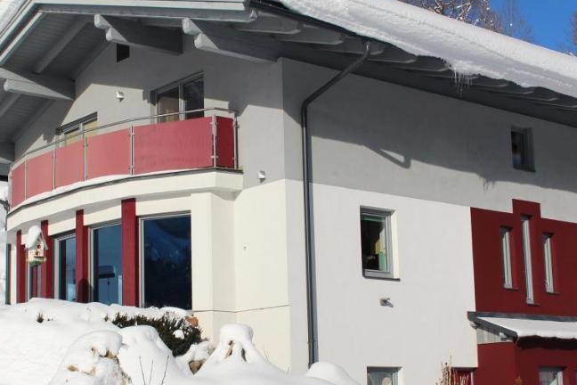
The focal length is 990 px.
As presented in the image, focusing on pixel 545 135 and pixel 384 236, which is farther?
pixel 545 135

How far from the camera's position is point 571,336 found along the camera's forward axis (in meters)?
18.4

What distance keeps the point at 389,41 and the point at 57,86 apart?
850 centimetres

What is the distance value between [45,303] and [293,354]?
3.96 meters

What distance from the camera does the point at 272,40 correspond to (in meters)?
15.4

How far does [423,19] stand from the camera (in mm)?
14695

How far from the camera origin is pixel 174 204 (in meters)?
16.5

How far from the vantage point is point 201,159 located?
53.2 ft

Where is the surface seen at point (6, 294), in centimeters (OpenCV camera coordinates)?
(-662, 239, 2275)

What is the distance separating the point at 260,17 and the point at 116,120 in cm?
614

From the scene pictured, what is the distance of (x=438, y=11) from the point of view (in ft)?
189

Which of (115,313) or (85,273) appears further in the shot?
(85,273)

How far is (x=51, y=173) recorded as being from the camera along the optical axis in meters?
18.9

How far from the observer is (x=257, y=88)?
16025mm

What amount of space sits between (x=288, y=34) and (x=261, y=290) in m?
4.06

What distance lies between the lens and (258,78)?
16.0 meters

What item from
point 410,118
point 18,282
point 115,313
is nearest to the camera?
point 115,313

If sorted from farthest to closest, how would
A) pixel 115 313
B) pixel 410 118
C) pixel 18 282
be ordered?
pixel 18 282
pixel 410 118
pixel 115 313

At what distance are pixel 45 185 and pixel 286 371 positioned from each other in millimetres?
7151

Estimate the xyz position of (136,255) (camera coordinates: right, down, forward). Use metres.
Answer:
(-2.62, 1.08, 16.87)

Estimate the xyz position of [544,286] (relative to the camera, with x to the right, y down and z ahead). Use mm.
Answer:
(5068, 1870, 19950)

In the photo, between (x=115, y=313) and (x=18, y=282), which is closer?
(x=115, y=313)

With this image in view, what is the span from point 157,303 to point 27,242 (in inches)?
148
